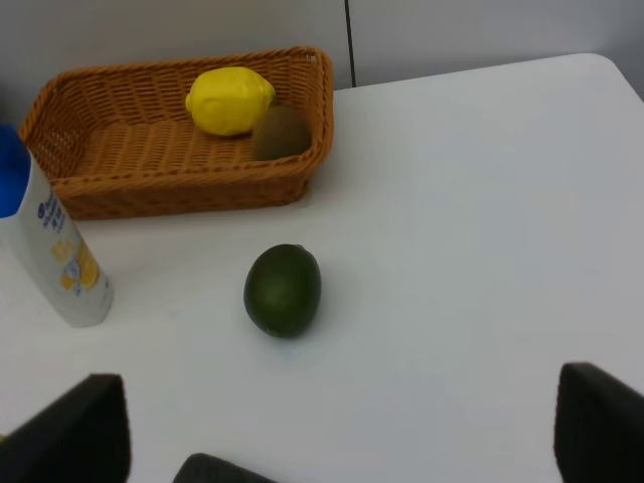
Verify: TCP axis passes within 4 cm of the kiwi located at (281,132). No
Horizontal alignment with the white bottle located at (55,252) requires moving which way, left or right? Left
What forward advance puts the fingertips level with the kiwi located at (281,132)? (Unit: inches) 17 in
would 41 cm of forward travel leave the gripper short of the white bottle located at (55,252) No
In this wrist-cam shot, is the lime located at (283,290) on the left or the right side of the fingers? Left
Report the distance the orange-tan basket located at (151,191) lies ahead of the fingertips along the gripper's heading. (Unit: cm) 40 cm
